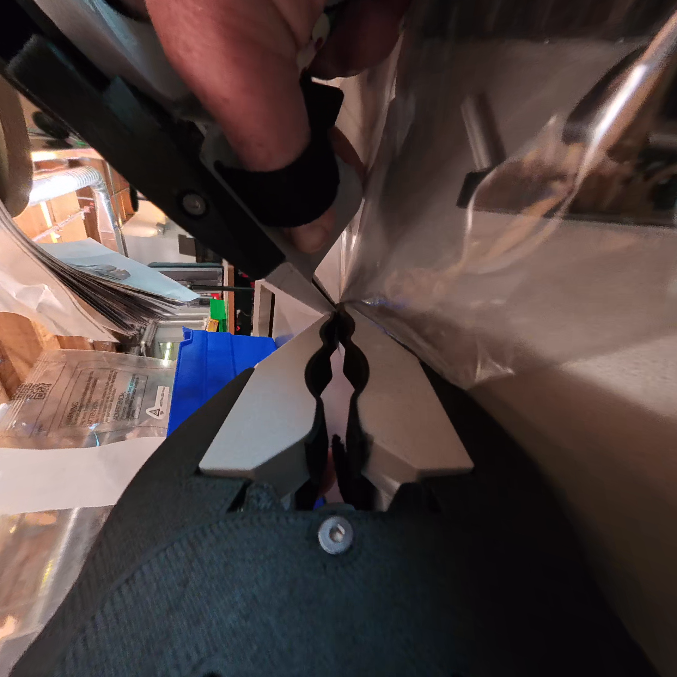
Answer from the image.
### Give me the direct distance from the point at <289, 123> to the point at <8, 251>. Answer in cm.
21 cm

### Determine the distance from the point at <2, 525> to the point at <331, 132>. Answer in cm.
43 cm

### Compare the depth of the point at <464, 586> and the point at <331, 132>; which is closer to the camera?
the point at <464, 586>

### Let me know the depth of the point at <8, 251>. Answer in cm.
17 cm

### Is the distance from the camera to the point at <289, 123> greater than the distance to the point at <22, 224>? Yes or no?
no

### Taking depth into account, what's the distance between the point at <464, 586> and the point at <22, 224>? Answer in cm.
608 cm

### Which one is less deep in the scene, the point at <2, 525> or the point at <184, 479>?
the point at <184, 479>

